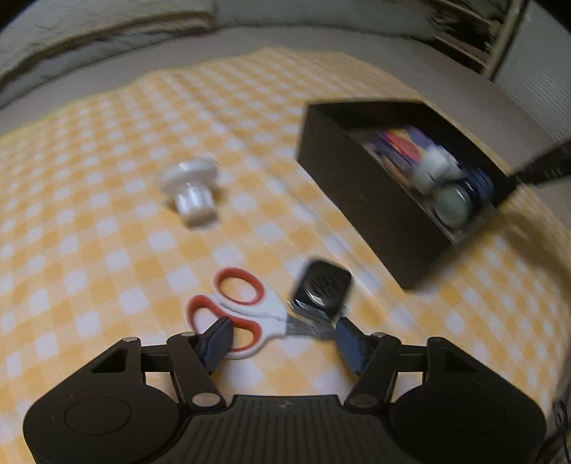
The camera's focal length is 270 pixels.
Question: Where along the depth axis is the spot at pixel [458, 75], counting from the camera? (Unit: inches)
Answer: About 28.6 in.

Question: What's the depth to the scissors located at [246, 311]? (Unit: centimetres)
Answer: About 17.1 cm.

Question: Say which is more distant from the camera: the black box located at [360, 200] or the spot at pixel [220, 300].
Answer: The black box located at [360, 200].

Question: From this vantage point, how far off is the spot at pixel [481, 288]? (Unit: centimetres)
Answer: About 21.2 cm.

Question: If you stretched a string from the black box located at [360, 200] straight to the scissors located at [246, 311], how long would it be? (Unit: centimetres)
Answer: About 12.4 cm.

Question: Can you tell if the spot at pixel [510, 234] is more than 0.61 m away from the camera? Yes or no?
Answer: No.

